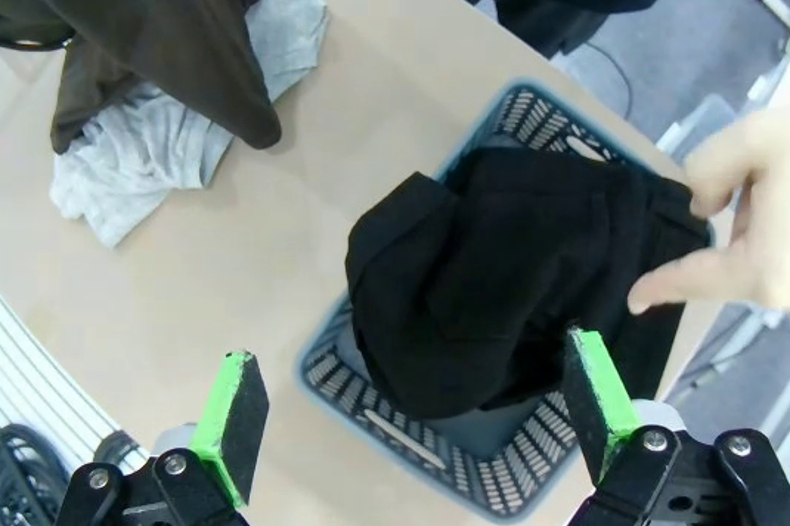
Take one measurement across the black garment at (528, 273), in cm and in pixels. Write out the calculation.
Real size: about 19.2 cm
Edge pixels: (516, 149), (540, 391)
Size in the image = sqrt((540 - 516)^2 + (391 - 149)^2) = 243 px
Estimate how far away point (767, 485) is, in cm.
7.5
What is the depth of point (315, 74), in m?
0.53
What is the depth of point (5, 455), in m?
0.56
